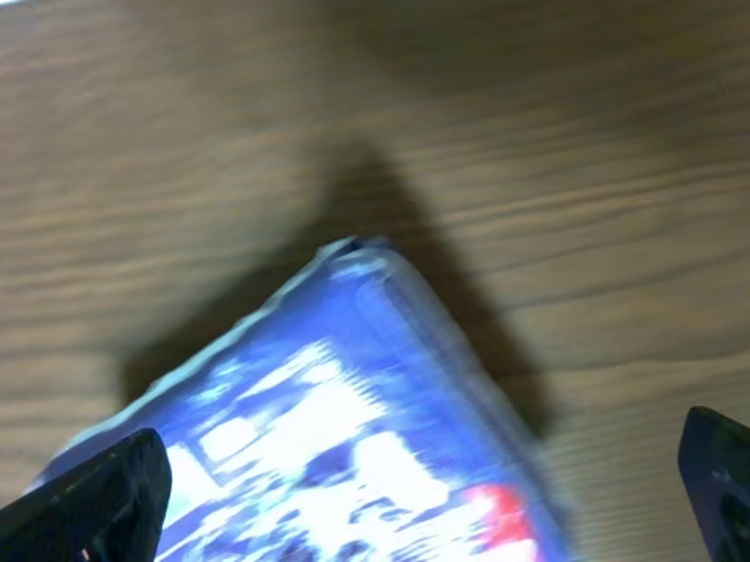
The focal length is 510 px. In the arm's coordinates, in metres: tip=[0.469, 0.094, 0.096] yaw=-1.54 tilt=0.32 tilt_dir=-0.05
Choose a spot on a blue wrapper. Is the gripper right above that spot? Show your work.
Blue wrapper: at (333, 420)
Where the gripper would land: (407, 374)
Error right in the picture ≈ -0.022 m
Error up in the picture ≈ -0.015 m
Picture right, in the arm's axes = (cos(yaw), sin(yaw)) = (cos(-1.54), sin(-1.54)) = (0.031, -1.000)
Picture up, in the arm's axes = (-sin(yaw), cos(yaw)) = (1.000, 0.031)
Move = error right * picture right + error up * picture up = -0.022 * (0.031, -1.000) + (-0.015) * (1.000, 0.031) = (-0.016, 0.022) m
Goal = tip + move = (0.469, 0.094) + (-0.016, 0.022) = (0.453, 0.116) m
Length of the move = sqrt((-0.016)^2 + 0.022^2) = 0.027 m
Lined up (within 0.02 m)? 0.027 >= 0.02, so no
